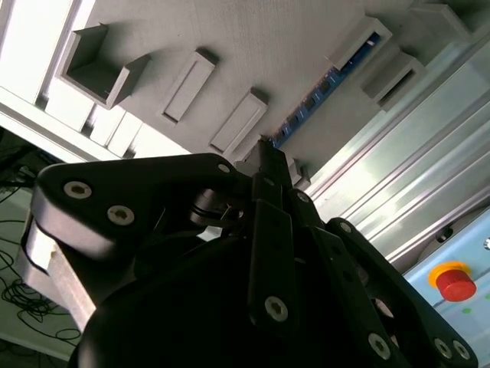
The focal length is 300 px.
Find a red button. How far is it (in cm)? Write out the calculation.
Pixel: (456, 287)
Opposite edges: (442, 295), (468, 276)
Size in pixels = sqrt((468 - 442)^2 + (295 - 276)^2) = 32 px
Physical size ≈ 2.8 cm
Depth = focal length * physical size / size in pixels = 300 * 2.8 / 32 = 26.2 cm
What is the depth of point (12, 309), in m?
1.571
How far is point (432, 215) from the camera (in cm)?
28.9
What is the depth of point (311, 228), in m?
0.102
